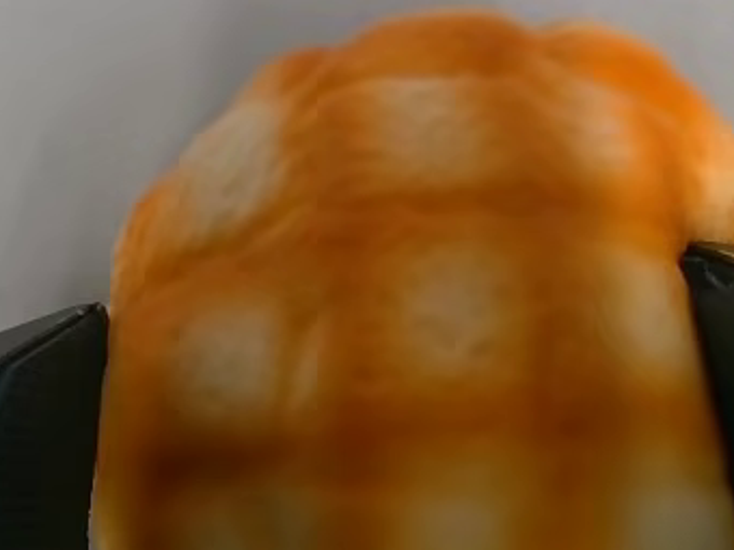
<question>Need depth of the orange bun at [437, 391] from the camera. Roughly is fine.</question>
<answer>78 mm.</answer>
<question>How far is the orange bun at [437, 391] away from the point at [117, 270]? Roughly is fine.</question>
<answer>46 mm.</answer>
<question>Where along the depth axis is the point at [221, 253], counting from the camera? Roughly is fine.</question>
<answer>90 mm.</answer>
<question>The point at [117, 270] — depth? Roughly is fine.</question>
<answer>104 mm.</answer>
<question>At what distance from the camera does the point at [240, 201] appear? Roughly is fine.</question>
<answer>91 mm.</answer>
